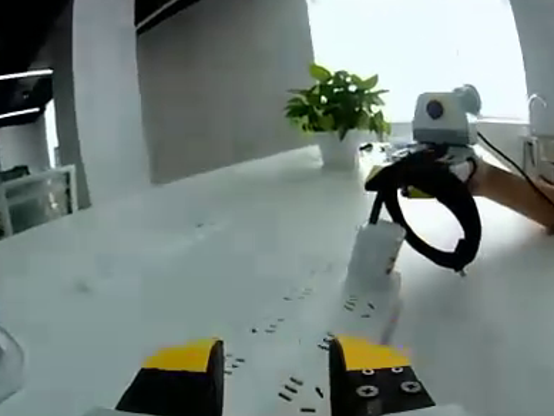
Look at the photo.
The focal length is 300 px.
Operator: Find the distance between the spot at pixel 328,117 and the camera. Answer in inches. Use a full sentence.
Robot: The camera sees the spot at pixel 328,117 at a depth of 36.4 inches.
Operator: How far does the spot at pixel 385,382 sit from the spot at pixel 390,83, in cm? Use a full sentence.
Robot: The spot at pixel 385,382 lies at a distance from the spot at pixel 390,83 of about 242.5 centimetres.
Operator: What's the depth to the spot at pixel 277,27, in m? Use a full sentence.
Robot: Seen from the camera, the spot at pixel 277,27 lies at a depth of 2.370 metres.
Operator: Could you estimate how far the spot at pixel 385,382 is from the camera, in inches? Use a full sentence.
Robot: In this image, the depth of the spot at pixel 385,382 is roughly 3.0 inches.
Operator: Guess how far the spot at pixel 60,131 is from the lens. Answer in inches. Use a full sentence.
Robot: Measured from the camera, the spot at pixel 60,131 is 91.1 inches away.
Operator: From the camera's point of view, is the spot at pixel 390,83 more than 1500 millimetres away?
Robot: yep
